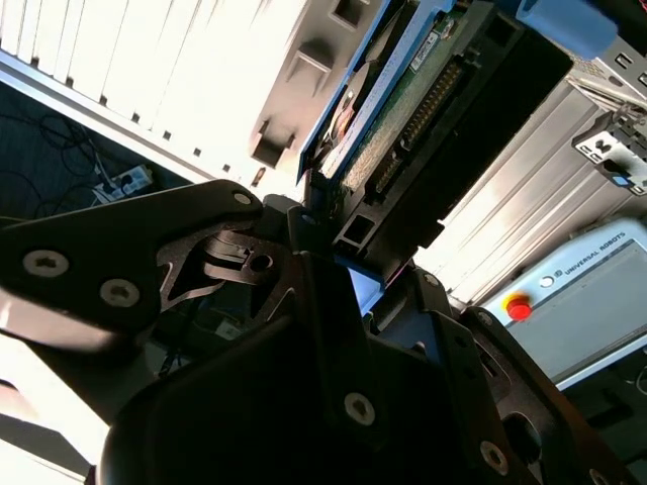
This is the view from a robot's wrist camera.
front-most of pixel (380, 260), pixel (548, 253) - Pixel (380, 260)
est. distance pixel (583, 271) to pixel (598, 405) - 178.6 cm
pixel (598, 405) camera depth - 183.9 cm
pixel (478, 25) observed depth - 9.0 cm
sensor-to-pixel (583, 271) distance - 51.3 cm
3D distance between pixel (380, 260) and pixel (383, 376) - 4.4 cm
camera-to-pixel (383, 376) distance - 8.3 cm
